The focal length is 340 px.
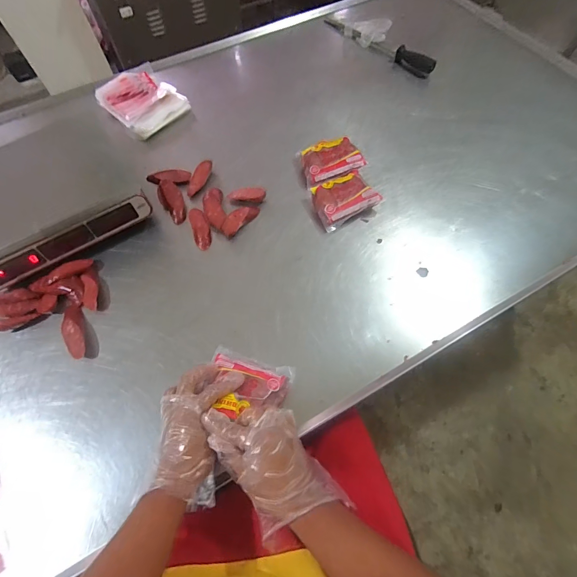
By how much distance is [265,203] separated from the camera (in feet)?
2.506

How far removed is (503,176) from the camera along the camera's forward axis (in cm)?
78.4

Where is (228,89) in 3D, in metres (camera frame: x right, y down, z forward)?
(-0.174, -0.574, 0.969)

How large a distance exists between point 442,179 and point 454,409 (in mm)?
930

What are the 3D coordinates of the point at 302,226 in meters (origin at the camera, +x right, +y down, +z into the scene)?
(0.029, -0.133, 0.721)

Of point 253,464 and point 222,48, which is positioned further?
point 222,48

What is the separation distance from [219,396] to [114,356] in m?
0.234

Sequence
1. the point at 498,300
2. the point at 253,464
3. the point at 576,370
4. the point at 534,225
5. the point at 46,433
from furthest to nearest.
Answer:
the point at 576,370, the point at 534,225, the point at 498,300, the point at 46,433, the point at 253,464

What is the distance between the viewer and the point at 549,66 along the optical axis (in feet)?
3.192

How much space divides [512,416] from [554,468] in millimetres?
219

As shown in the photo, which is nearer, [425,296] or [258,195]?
[425,296]

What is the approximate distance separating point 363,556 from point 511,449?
120.6 cm

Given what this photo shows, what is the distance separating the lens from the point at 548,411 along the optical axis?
131.4 centimetres

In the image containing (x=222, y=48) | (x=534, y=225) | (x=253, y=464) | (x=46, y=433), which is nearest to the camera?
(x=253, y=464)

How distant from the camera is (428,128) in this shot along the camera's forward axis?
0.838 metres

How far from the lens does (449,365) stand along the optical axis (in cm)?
134.8

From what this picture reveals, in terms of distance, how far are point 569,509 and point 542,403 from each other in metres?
0.357

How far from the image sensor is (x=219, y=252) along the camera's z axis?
713 mm

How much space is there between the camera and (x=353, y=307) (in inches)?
25.49

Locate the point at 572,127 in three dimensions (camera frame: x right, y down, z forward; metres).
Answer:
(0.723, -0.411, 0.869)

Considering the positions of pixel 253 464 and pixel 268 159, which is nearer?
pixel 253 464

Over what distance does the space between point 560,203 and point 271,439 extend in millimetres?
794

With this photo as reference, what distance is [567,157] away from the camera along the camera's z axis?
817mm
